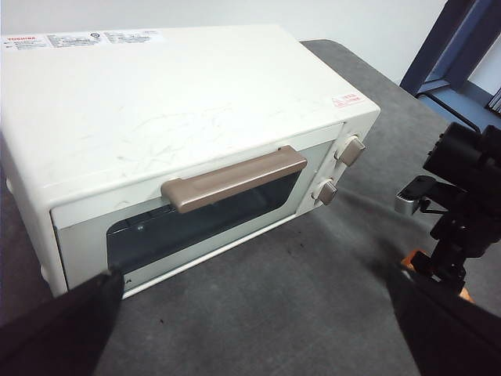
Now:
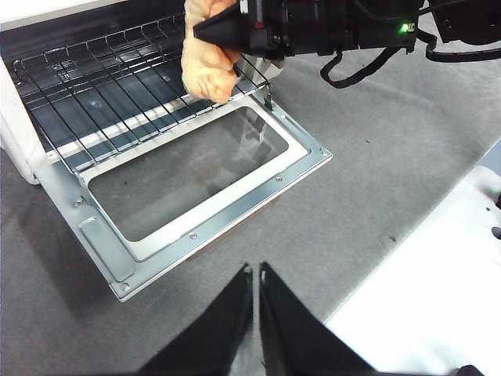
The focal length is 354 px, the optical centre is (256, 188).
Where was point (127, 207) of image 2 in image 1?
[161, 351]
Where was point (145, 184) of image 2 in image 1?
[182, 323]
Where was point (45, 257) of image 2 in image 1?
out of view
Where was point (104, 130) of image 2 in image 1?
[152, 265]
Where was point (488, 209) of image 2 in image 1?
out of view
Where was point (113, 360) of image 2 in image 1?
out of view
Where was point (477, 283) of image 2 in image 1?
out of view
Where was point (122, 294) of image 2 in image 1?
out of view
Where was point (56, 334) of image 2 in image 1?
out of view
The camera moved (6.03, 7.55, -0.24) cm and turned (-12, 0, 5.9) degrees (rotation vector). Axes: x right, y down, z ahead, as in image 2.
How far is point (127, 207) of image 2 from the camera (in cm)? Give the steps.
In image 1: (161, 351)
Lens distortion: small
Corrected for the turn = (161, 351) rotated by (12, 0, -5.9) degrees = (180, 276)
Parallax in y = 276 - 207 = 69 px
Pixels from centre = 276 - 188 = 88 px
Depth = (focal length × move down - pixels from centre × move ahead) / parallax = (354 × 7.55 - 88 × (-0.24)) / 69 = (2672.7 - (-21.12)) / 69 = 2693.82 / 69 = 39.0 cm
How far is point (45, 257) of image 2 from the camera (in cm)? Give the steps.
In image 1: out of view, so can't triangulate
Depth by eye ≈ 35.0 cm
